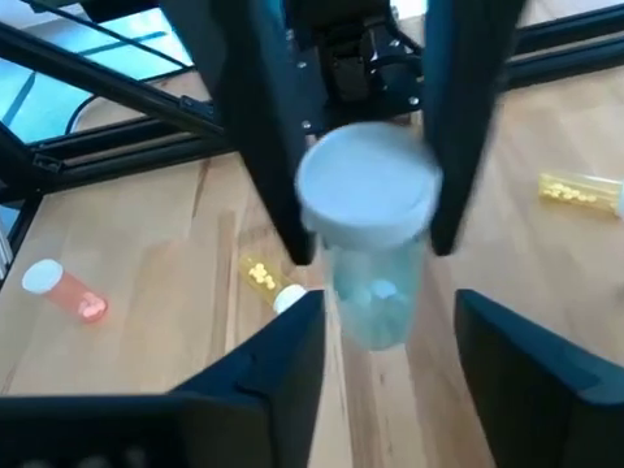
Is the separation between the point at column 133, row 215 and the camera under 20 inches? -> Yes
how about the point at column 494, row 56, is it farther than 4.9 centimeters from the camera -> Yes
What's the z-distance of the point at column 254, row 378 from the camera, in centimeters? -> Roughly 6.3 centimeters
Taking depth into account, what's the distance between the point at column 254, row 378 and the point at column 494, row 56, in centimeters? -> Roughly 6.8 centimeters
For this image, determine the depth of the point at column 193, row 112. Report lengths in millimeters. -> Roughly 418 millimeters
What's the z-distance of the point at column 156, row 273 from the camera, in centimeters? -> Roughly 38.0 centimeters
